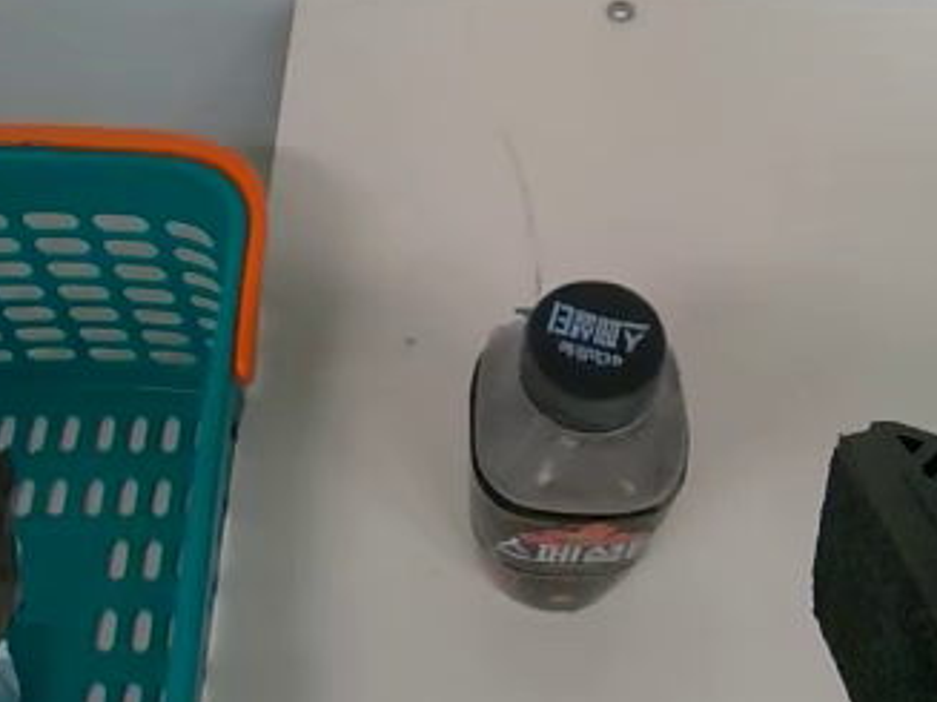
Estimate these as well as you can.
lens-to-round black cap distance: 30.0 centimetres.
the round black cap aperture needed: 3.7 centimetres.
